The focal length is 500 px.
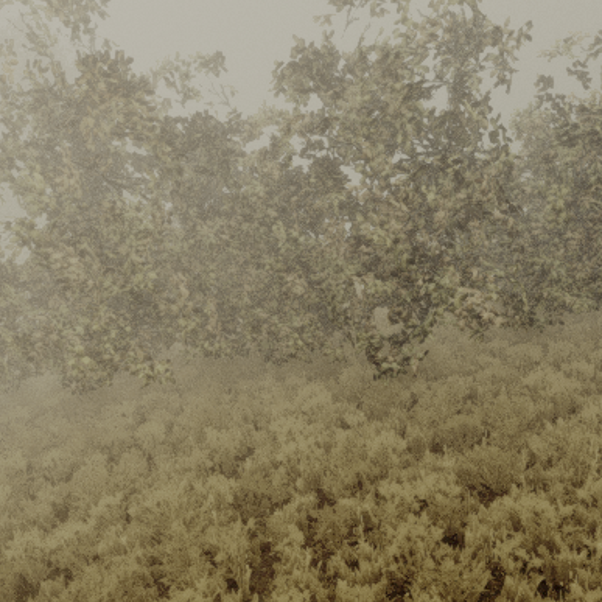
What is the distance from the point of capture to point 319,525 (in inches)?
227

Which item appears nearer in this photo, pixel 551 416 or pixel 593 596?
pixel 593 596

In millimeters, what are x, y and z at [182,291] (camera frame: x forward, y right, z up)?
(9132, -2188, 150)

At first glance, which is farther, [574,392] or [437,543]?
[574,392]

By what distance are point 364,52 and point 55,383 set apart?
10275 mm

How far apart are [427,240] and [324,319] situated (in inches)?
124

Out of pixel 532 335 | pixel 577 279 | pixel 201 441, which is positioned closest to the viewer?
pixel 201 441

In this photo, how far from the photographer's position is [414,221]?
8.94 meters

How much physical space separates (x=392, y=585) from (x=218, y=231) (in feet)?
24.2

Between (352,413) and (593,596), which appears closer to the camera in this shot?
(593,596)

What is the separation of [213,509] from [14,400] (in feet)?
22.4

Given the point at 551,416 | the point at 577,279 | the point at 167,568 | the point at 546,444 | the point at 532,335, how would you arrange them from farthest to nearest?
the point at 532,335, the point at 577,279, the point at 551,416, the point at 546,444, the point at 167,568

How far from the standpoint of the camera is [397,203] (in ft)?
24.7

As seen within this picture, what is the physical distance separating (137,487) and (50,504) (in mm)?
1339

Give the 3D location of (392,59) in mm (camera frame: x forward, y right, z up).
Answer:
(7720, 1345, 3542)

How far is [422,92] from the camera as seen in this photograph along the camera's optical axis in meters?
7.76

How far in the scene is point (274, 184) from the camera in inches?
378

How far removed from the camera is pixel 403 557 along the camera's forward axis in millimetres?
5303

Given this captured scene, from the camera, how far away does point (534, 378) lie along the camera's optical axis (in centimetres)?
802

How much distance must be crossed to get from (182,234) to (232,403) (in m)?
3.49

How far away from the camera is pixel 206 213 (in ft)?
32.8

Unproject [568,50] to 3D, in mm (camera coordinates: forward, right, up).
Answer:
(9943, 5021, 4676)

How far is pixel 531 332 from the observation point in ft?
33.1
